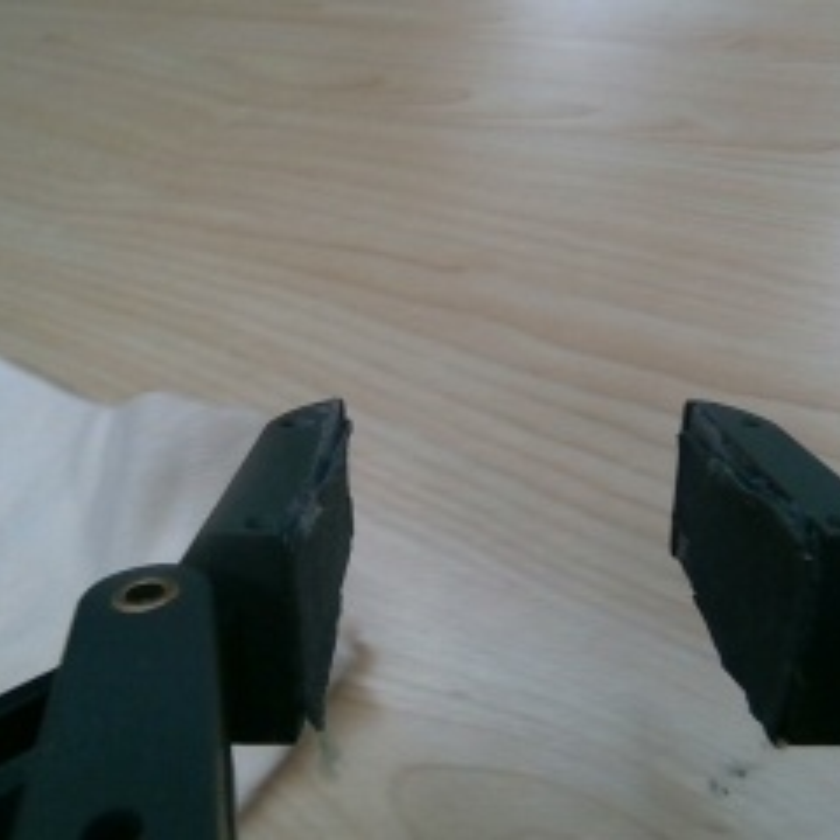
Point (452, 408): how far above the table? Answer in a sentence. It's 0.0 centimeters up.
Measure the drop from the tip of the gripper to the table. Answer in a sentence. I'd estimate 5.3 centimeters.
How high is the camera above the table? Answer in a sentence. The camera is at 14.3 centimeters.
